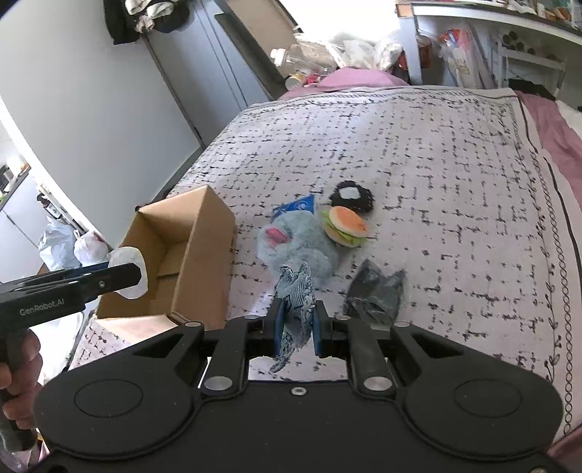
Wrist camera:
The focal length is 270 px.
| the spot at (454, 115) observed depth (cm) | 43.5 |
| depth reading for the spot at (332, 99) (cm) | 61.5 |
| lens-to-spot at (449, 126) distance (cm) | 41.5 |
| distance camera to the spot at (501, 258) (cm) | 24.9 |
| sensor-to-spot at (324, 138) distance (cm) | 52.3 |
| farther from camera (the spot at (318, 197) vs the spot at (322, 264)) | spot at (318, 197) |
